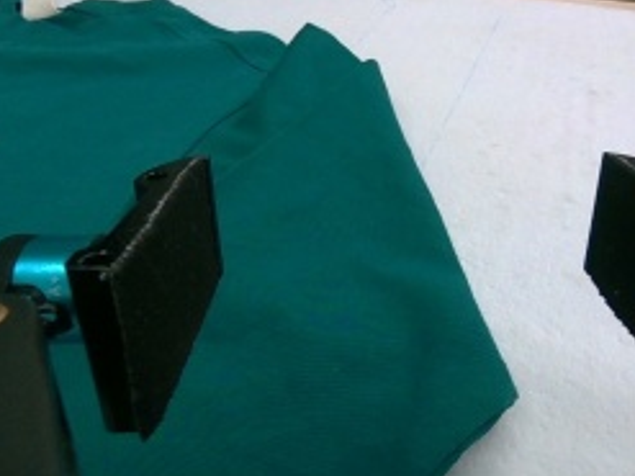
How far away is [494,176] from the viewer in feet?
0.701

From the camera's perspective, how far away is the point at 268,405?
0.466 ft

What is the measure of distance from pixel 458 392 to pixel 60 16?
328mm

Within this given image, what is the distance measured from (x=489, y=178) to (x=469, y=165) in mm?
11

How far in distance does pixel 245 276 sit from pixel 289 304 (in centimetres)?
1.9

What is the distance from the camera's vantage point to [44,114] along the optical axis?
26.6 cm

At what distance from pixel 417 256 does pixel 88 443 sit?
102mm

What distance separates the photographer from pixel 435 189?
210 mm

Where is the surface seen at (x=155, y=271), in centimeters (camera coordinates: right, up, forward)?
(-2.4, -0.5, 8.5)

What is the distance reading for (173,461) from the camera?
0.441ft

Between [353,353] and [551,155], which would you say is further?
[551,155]

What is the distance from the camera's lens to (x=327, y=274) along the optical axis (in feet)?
0.569

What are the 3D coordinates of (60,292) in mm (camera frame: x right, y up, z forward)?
(-36, -7, 81)

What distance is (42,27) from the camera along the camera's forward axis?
34.0 centimetres

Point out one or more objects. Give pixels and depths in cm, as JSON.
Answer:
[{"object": "shirt", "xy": [73, 145], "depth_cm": 24.3}]

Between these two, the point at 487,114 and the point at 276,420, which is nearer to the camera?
the point at 276,420

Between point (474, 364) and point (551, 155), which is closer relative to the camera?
point (474, 364)

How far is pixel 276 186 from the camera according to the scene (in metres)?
0.208
